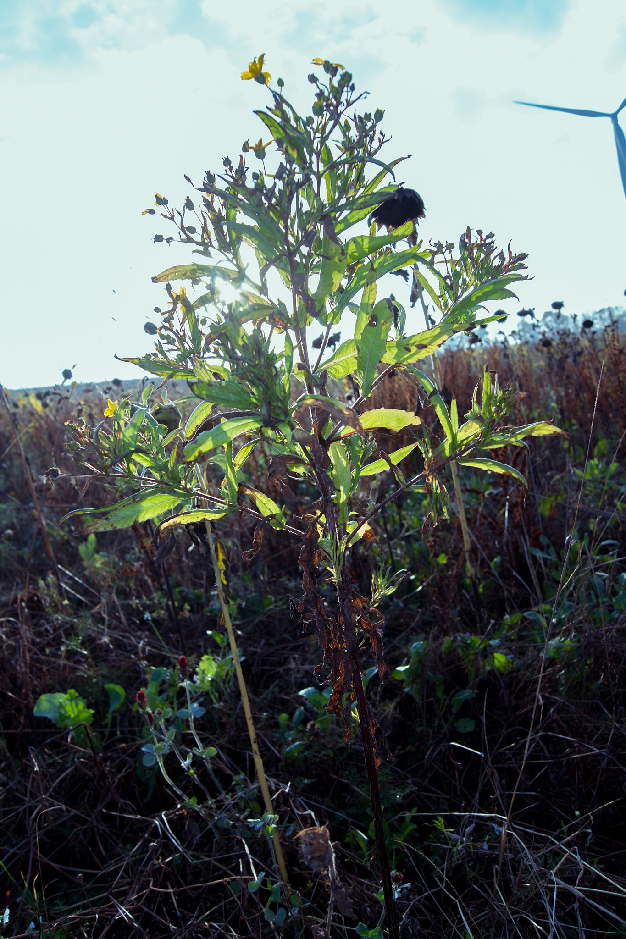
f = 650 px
Pixel [323, 778] farther than the lance-shaped leaf @ [371, 336] by? Answer in a sentence.
I'd say 45.7 centimeters.

I'd like the distance from the camera to the green leaf @ [135, 511]. Answer in a sentence.
It's about 66.6 centimeters away.

Tell me how far into the scene the thin bamboo stake @ [247, 707] sits, measured from the camera. Answer in a sentence.
It's 86.3 centimeters away.

What's the range from the camera to pixel [456, 666]? Tell me briefly.
Around 118.9 centimeters.

In three-dimensional space, how far apart are the lance-shaped leaf @ [371, 336] and the green leaf @ [135, 511]? Tell me briefly.
29.6 centimeters or so.

What's the range from the camera to pixel [153, 454]? Answer in a sentence.
Its depth is about 68.2 centimeters.

I want to know how far pixel [443, 658] is from the camera. Answer in a sentence.
It's 120.0 centimeters away.

